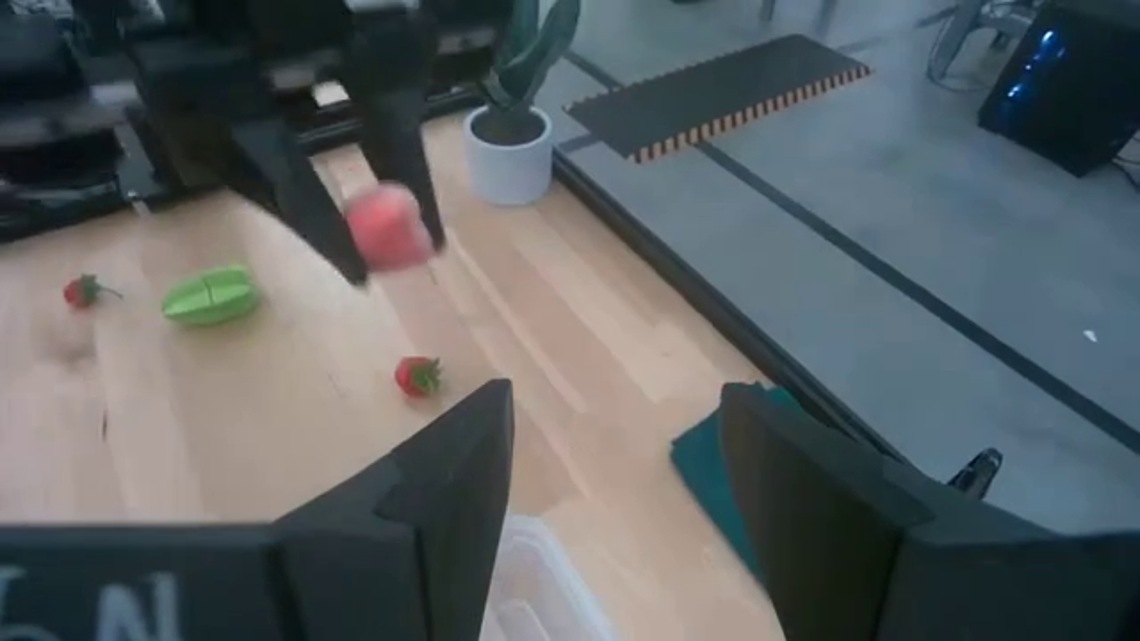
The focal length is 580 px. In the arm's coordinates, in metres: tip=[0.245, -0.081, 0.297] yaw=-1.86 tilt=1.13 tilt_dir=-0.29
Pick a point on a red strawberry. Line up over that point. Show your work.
Red strawberry: pixel (417, 371)
Going straight down, the gripper lands: below the picture
Gap right in the picture: about -0.134 m
Gap up in the picture: about 0.228 m
Picture right, in the arm's axes = (cos(yaw), sin(yaw)) = (cos(-1.86), sin(-1.86)) = (-0.285, -0.958)
Picture up, in the arm's axes = (-sin(yaw), cos(yaw)) = (0.958, -0.285)
Move = gap right * picture right + gap up * picture up = -0.134 * (-0.285, -0.958) + 0.228 * (0.958, -0.285) = (0.257, 0.063) m
Goal = tip + move = (0.245, -0.081) + (0.257, 0.063) = (0.502, -0.018) m
Length of the move = sqrt(0.257^2 + 0.063^2) = 0.265 m
Already lined up (within 0.02 m)? 0.265 >= 0.02, so no
